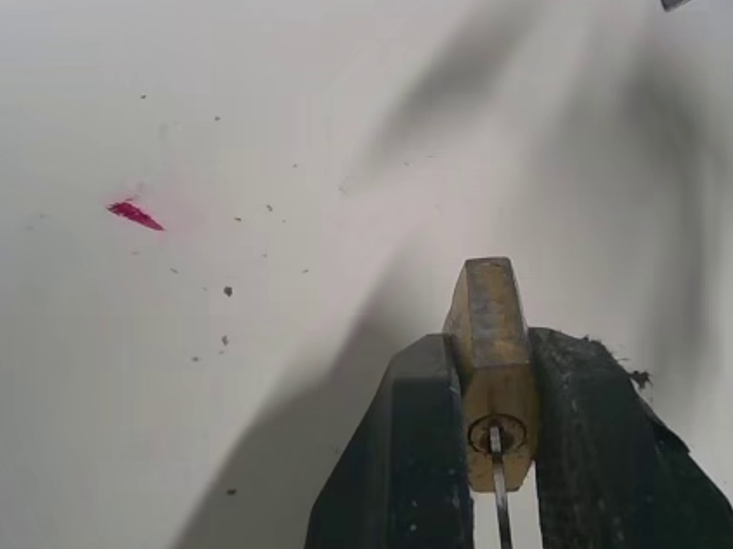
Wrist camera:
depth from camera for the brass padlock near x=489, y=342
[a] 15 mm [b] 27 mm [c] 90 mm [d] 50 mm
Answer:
[c] 90 mm
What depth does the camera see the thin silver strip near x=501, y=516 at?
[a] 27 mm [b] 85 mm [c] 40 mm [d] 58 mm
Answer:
[b] 85 mm
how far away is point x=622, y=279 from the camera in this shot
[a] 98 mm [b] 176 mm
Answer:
[b] 176 mm
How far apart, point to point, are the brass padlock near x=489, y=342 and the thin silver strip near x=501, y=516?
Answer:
23 mm
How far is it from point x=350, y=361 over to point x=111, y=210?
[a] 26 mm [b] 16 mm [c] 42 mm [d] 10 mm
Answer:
[c] 42 mm
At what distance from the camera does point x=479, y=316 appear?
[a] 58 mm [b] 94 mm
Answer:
[b] 94 mm
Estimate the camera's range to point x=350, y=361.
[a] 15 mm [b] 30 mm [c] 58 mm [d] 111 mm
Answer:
[d] 111 mm
